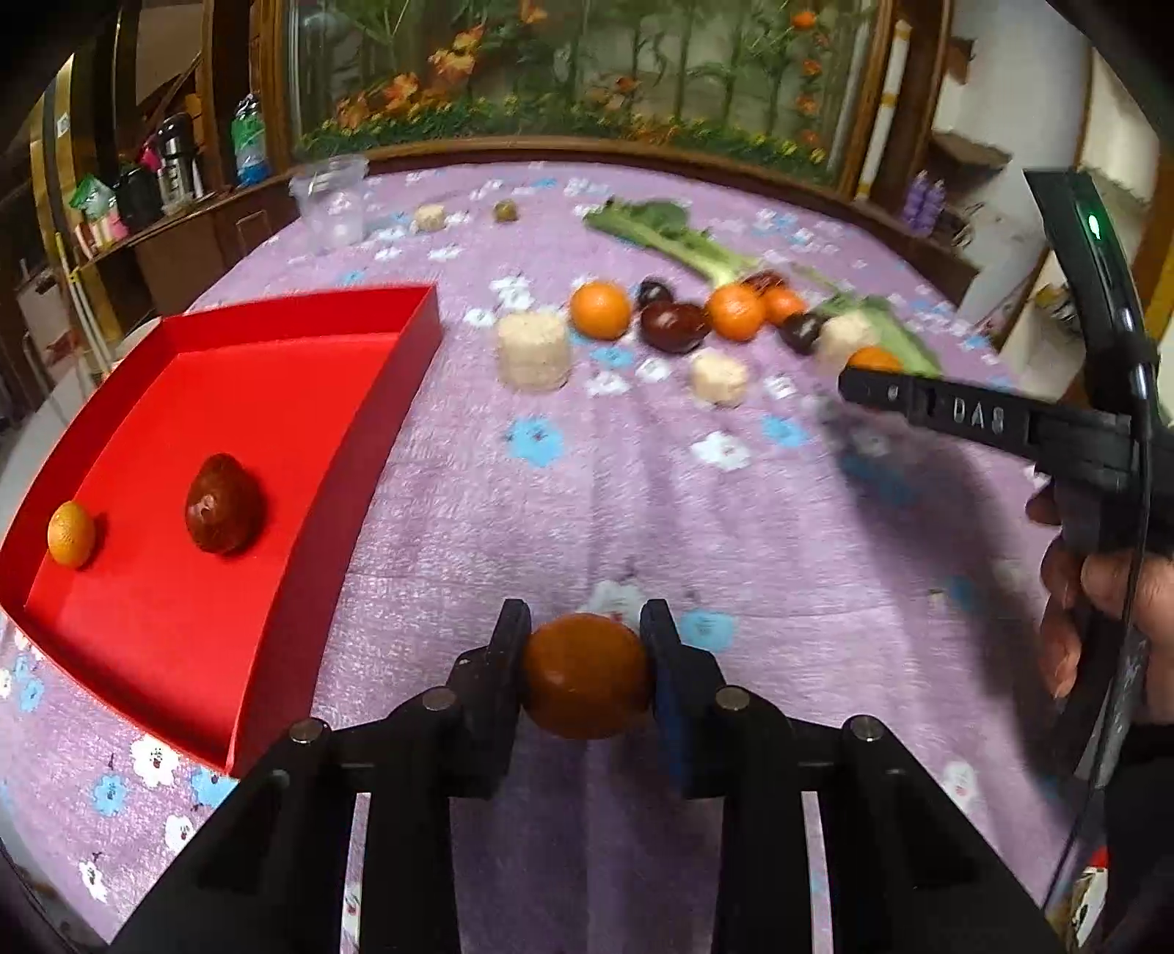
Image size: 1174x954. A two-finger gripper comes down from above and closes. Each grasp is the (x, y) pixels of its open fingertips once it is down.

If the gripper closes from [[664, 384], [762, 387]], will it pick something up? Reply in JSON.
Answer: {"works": true}

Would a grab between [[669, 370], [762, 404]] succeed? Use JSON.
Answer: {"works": true}

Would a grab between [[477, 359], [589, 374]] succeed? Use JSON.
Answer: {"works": true}

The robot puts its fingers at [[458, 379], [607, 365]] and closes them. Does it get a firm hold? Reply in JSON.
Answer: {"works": true}

